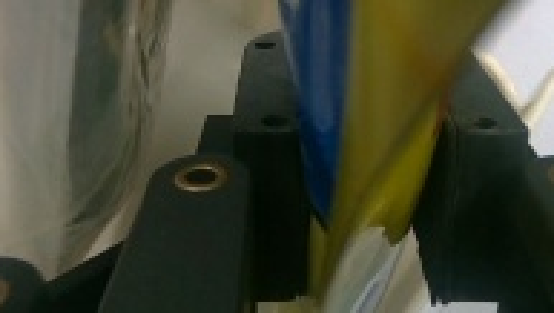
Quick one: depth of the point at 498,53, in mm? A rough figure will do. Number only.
247
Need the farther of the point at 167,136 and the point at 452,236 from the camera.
point at 167,136
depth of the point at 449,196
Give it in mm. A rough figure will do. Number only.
86
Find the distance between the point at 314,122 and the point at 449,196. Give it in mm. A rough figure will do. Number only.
22
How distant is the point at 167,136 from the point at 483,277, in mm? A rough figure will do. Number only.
164
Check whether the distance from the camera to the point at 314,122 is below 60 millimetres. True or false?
false
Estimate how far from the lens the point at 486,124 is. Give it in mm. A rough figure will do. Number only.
86
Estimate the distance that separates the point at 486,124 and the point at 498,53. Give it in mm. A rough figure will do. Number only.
176
